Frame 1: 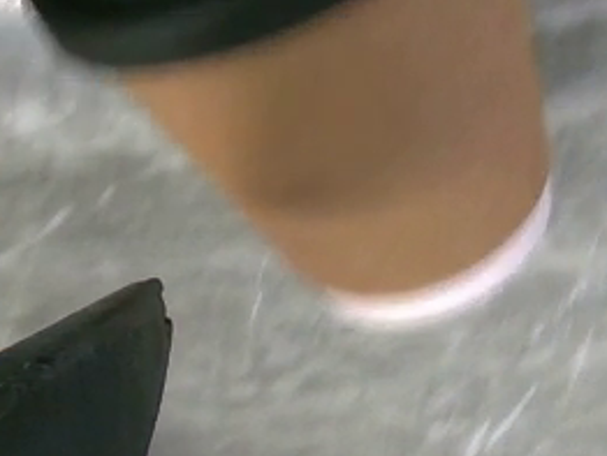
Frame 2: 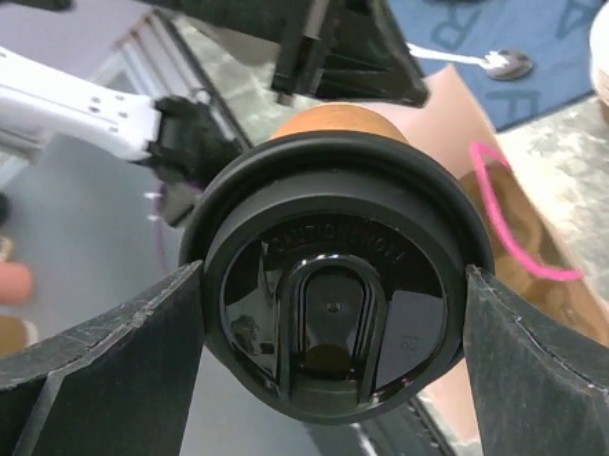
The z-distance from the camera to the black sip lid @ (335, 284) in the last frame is 6 inches.
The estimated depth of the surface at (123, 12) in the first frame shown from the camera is 6 inches.
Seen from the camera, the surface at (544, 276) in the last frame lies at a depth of 19 inches.
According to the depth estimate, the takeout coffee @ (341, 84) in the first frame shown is 6 inches from the camera.
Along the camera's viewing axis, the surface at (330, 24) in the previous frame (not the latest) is 6 inches out.
